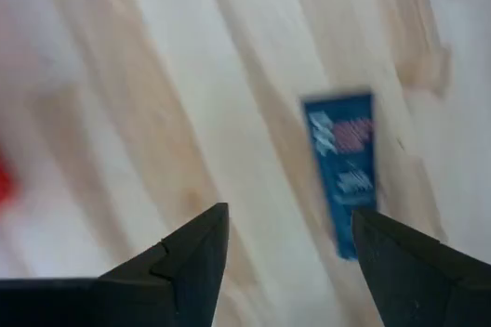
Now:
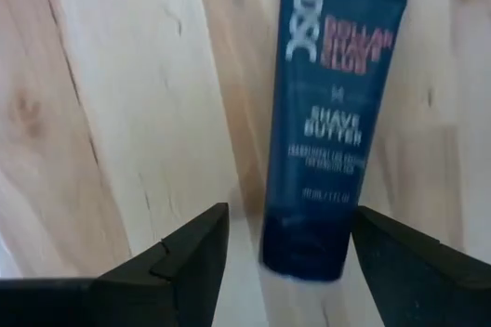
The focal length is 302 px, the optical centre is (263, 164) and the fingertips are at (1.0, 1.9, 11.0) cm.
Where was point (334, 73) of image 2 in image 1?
[348, 155]
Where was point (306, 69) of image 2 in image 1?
[334, 158]
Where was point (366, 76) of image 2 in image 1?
[364, 150]
